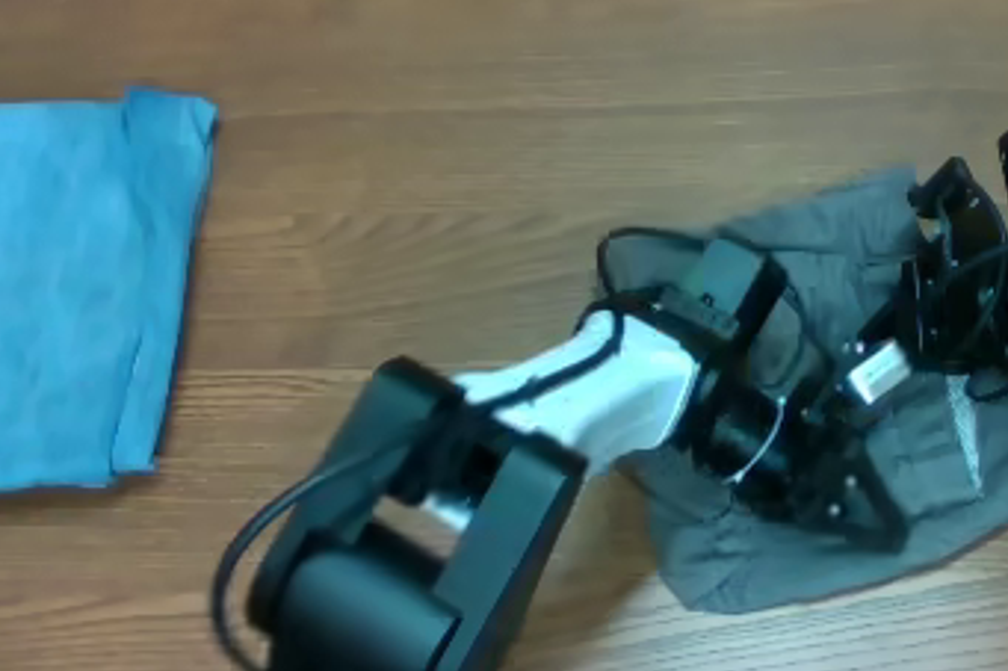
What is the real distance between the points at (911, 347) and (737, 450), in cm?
13.4
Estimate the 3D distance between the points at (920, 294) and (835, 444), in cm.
11.9
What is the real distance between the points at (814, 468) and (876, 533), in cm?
8.6
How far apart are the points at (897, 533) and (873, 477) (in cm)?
4.3
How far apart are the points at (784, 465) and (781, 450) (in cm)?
0.9
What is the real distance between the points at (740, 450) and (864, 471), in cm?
8.6
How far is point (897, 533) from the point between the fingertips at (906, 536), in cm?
1.0
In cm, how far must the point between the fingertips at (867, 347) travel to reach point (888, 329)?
2.5
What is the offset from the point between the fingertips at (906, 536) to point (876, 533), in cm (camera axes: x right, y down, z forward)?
-2.1, -0.3, -1.4
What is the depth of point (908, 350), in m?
0.86
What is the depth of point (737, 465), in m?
0.82
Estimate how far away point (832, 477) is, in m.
0.83
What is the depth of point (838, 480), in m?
0.83
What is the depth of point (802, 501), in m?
0.80
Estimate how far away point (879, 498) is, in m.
0.86
